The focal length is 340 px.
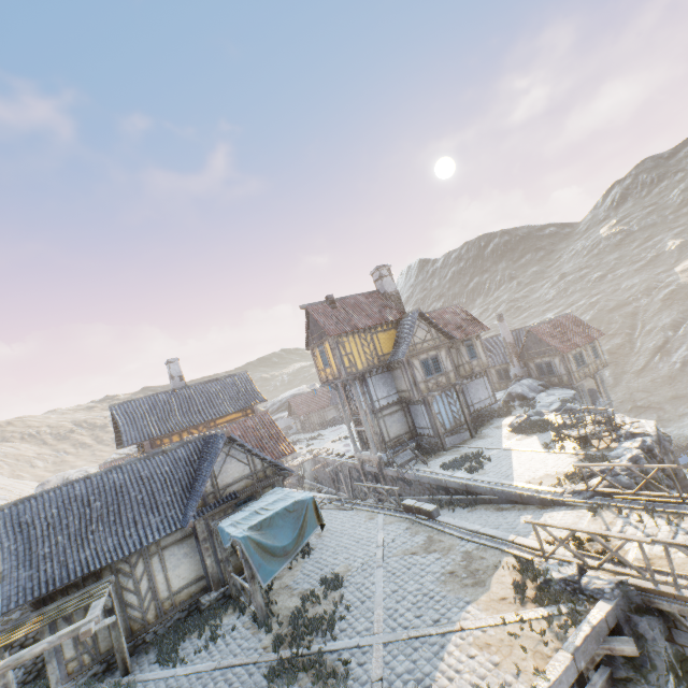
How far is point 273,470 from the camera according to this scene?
16.8 meters

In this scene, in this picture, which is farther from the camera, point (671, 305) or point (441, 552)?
point (671, 305)

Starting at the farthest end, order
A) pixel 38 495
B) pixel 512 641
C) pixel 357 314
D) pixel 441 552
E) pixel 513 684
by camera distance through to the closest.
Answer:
pixel 357 314
pixel 38 495
pixel 441 552
pixel 512 641
pixel 513 684

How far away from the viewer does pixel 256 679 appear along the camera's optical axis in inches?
372

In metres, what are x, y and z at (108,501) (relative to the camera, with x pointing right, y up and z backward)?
(-9.55, -6.37, -13.92)

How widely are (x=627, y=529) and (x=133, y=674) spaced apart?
53.7 feet

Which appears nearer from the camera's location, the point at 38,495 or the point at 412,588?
the point at 412,588

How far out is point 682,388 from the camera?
41094mm

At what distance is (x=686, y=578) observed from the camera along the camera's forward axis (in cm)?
820

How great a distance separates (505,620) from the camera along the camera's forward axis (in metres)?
8.76

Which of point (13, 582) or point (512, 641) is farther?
point (13, 582)

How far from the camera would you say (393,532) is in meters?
15.0

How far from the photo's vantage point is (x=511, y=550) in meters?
11.3

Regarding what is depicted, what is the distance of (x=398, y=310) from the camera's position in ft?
89.5

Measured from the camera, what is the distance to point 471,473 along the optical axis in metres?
18.5

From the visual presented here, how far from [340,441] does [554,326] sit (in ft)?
82.5

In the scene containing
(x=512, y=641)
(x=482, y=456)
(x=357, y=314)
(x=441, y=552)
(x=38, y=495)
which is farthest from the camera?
(x=357, y=314)

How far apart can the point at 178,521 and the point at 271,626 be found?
216 inches

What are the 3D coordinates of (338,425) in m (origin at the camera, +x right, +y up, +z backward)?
(-0.89, -12.22, -51.81)

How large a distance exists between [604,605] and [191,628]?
13060 mm

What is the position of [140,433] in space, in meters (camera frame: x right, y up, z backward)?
(-13.35, -5.88, -22.55)

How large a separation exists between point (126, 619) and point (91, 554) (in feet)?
8.92

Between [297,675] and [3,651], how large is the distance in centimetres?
896
